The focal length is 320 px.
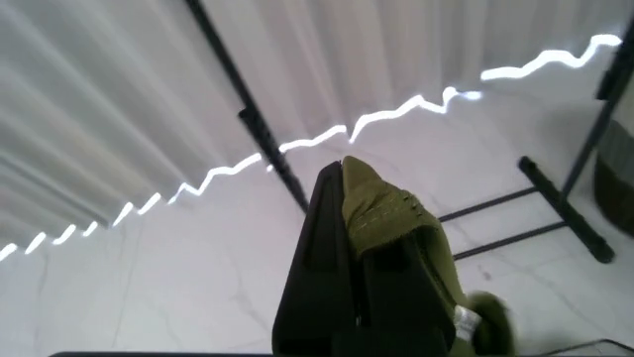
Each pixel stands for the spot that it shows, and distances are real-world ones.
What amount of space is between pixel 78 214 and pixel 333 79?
4.564 feet

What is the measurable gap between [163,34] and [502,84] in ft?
4.53

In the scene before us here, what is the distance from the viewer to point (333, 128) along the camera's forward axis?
4.968 feet

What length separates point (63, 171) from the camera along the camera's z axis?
1381 millimetres

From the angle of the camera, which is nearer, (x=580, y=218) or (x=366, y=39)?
(x=580, y=218)

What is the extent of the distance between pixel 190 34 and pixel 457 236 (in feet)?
3.71

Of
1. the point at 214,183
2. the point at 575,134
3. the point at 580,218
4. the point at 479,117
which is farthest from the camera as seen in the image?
the point at 214,183

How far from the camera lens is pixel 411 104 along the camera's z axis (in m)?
1.48

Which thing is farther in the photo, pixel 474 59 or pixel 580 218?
pixel 474 59

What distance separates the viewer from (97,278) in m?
1.44

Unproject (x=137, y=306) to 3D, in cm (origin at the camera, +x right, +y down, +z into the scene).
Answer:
(-73.1, 51.6, 128.6)

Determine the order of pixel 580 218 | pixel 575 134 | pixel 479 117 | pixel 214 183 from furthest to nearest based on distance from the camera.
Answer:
pixel 214 183
pixel 479 117
pixel 575 134
pixel 580 218

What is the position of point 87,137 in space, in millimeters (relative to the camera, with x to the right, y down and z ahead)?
(-933, -172, 1285)

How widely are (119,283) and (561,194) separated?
171.9cm

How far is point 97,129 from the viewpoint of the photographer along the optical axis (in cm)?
127.0

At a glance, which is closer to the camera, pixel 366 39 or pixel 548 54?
pixel 366 39

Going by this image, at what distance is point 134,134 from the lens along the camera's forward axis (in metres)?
1.32

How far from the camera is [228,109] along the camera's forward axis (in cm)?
132.4

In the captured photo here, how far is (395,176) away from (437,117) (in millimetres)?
355

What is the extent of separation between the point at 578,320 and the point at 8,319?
2209 millimetres

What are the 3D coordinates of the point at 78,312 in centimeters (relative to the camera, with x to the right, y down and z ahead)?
(-102.4, 57.1, 135.4)

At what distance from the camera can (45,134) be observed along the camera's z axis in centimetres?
123.8

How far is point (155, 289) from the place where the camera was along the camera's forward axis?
51.72 inches
